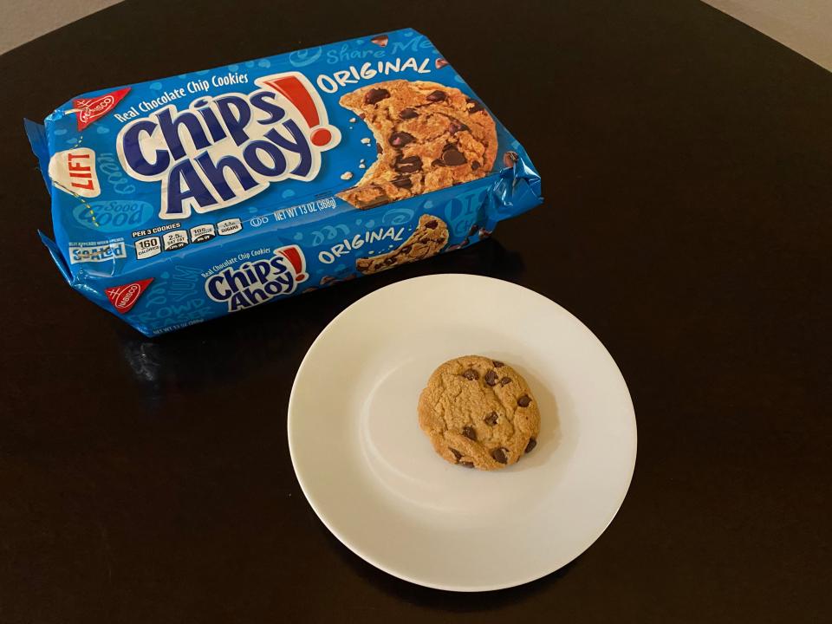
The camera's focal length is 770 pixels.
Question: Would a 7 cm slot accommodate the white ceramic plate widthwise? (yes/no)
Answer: no

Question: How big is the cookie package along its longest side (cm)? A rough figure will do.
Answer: Judging from the image, the cookie package is about 24 cm long.

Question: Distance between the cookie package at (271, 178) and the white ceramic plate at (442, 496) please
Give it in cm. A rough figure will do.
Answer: A straight line from the cookie package at (271, 178) to the white ceramic plate at (442, 496) would be 18 cm long.

